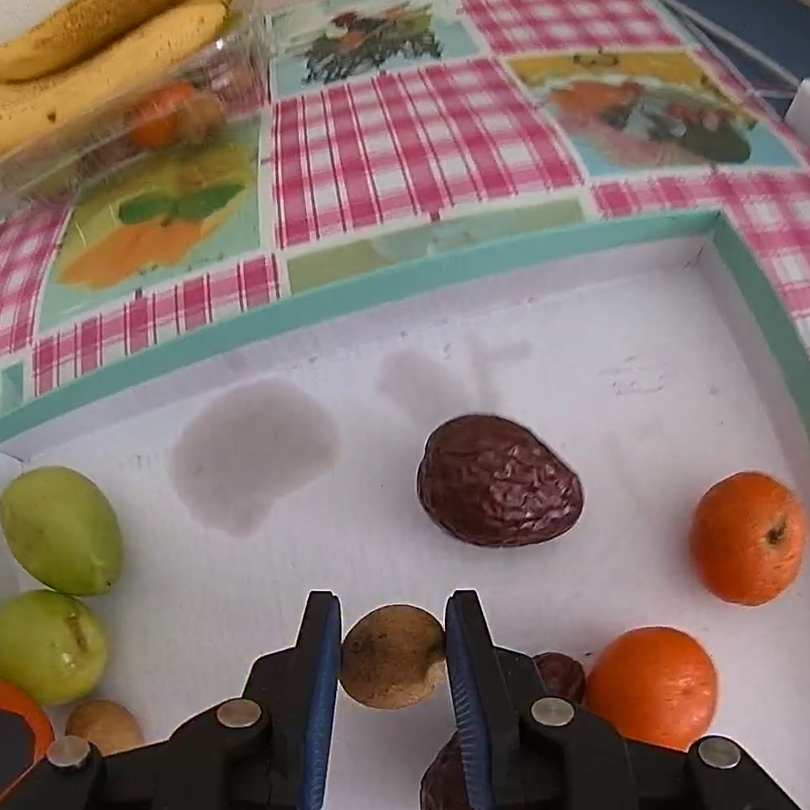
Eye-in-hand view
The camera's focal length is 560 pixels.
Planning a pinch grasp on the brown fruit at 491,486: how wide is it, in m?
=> about 0.045 m
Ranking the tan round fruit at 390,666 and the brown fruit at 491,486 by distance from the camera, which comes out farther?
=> the brown fruit
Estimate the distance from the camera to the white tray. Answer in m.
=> about 0.170 m
